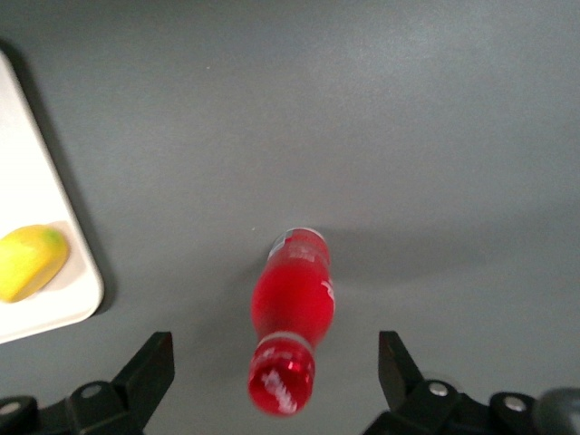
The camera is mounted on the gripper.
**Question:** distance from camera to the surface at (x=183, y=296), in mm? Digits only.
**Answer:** 322

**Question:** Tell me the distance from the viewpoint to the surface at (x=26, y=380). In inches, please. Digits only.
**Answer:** 13.5

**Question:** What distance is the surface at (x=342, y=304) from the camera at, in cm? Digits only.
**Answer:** 31.9

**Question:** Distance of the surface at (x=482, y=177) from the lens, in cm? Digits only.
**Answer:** 29.6

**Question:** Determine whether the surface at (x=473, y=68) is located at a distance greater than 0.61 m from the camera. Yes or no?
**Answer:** No.

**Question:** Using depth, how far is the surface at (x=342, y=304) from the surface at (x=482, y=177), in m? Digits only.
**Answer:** 0.165

